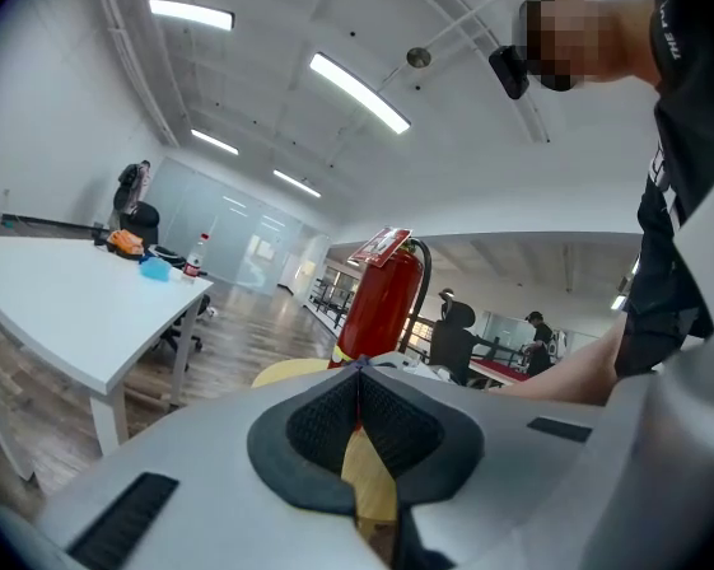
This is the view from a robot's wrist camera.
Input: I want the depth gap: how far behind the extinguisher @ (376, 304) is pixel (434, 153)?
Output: about 239 cm
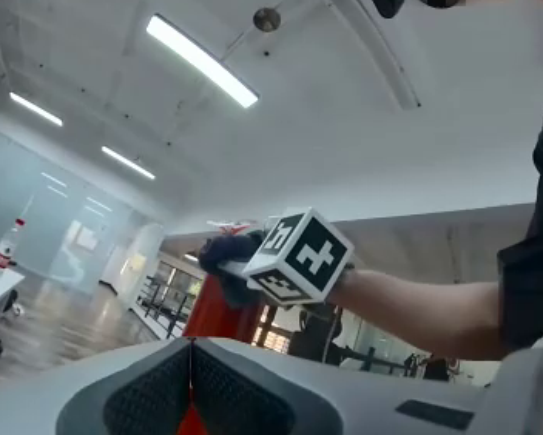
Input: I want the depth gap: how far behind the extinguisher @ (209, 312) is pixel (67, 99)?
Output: about 291 cm
